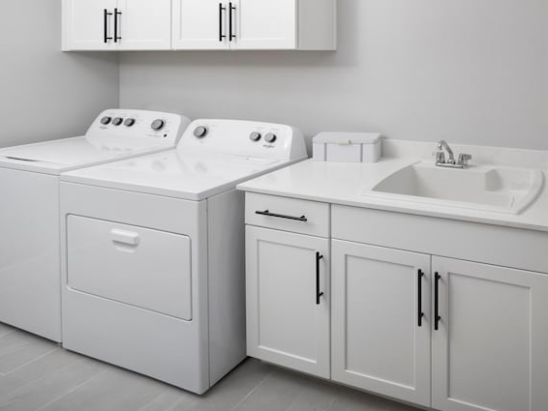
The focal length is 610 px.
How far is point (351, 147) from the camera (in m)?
2.59
